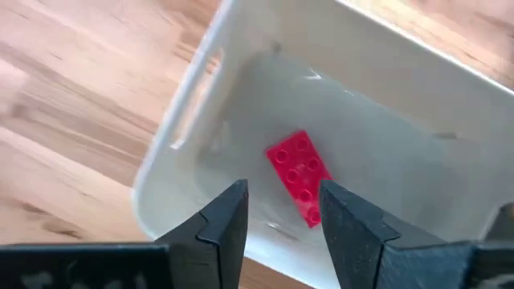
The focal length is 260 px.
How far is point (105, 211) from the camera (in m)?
0.201
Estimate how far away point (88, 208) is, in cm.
20.0
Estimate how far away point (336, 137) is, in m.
0.202
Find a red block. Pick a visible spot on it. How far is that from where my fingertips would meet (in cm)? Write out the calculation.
Where the fingertips would meet: pixel (286, 189), depth ≈ 10.9 cm
Red block: pixel (293, 156), depth ≈ 19.0 cm
Forward = object depth - fingertip depth = 19.0 - 10.9 = 8.1 cm
Right of the fingertips ≈ 1.3 cm
Down from the fingertips ≈ -1.0 cm
Total distance = sqrt(forward^2 + right^2 + down^2) = sqrt(8.1^2 + 1.3^2 + (-1.0)^2) = 8.3 cm
